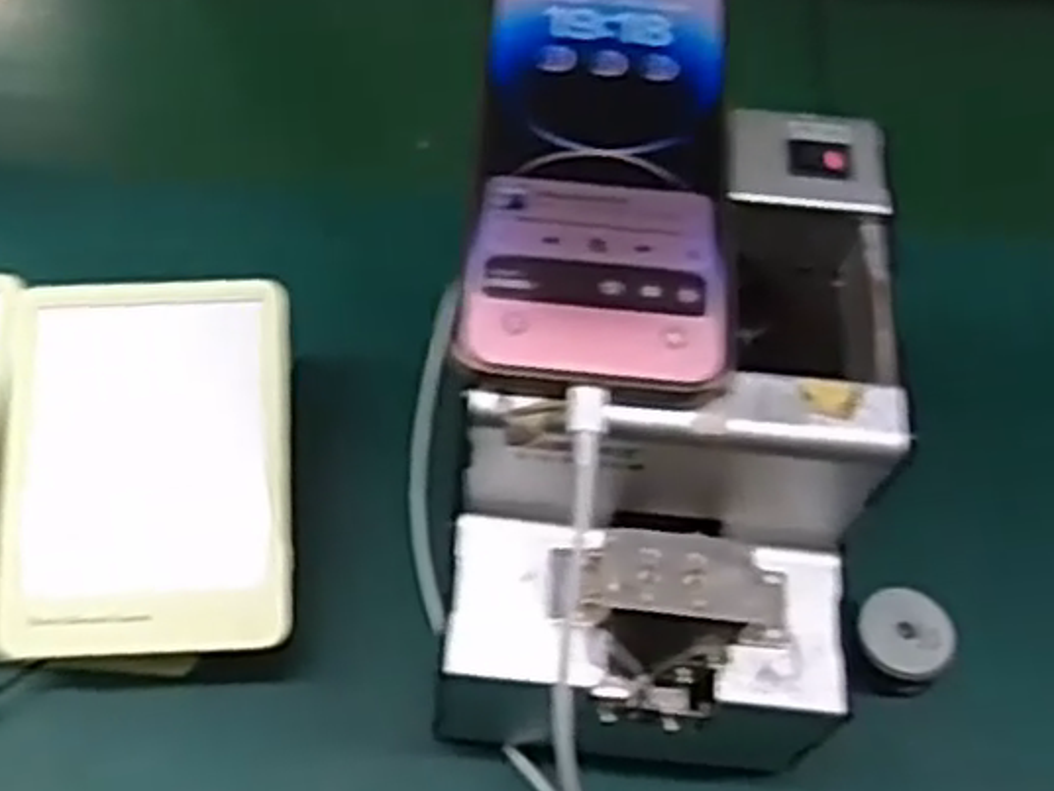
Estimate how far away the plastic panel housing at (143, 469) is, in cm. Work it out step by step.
Edge pixels: (141, 283), (141, 656)
True span ≈ 13.4 cm
Apparent span = 656 − 283 = 373 px
Focal length ≈ 1270 px
Depth = focal length × true span / apparent span = 1270 × 13.4 / 373 = 45.6 cm
